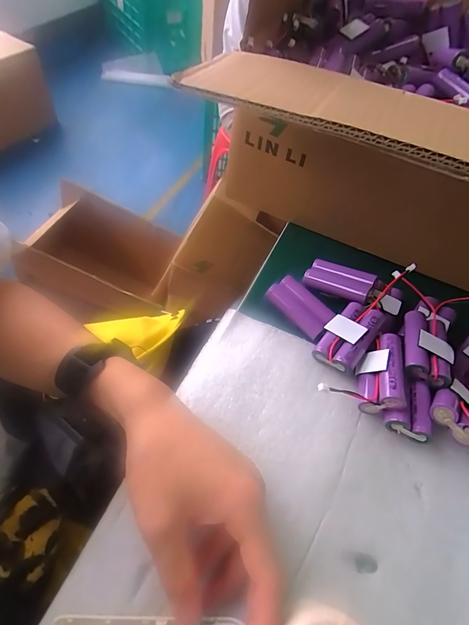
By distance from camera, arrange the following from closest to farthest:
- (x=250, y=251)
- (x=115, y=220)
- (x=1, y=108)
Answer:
1. (x=250, y=251)
2. (x=115, y=220)
3. (x=1, y=108)

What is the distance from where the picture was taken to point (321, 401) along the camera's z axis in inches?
10.72

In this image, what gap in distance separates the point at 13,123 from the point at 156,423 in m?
2.009

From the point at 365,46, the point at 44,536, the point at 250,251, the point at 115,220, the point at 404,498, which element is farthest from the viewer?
the point at 115,220

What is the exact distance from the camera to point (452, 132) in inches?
10.07

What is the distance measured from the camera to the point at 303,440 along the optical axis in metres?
0.254

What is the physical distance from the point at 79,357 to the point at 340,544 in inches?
8.58

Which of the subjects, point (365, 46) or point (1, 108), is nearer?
point (365, 46)

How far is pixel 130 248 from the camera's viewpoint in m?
0.989

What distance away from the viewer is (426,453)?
0.853 ft

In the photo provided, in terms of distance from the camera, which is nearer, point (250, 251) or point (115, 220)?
point (250, 251)

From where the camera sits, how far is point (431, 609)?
20.9 cm

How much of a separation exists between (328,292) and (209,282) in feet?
1.248

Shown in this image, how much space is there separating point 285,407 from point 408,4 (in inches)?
18.23

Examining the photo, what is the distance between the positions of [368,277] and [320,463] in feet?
0.586

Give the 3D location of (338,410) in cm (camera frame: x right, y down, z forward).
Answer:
(8.4, 7.9, 26.9)

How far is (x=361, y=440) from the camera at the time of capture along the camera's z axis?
0.259 meters

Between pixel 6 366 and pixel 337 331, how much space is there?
282 mm

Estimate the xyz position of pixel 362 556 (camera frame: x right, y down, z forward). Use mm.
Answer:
(85, 161, 221)

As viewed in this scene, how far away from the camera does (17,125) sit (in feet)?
5.278

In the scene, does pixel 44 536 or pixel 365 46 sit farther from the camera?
pixel 365 46

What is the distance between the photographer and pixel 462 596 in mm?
213

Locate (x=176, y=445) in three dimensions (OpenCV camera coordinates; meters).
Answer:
(-0.032, 0.074, 0.183)
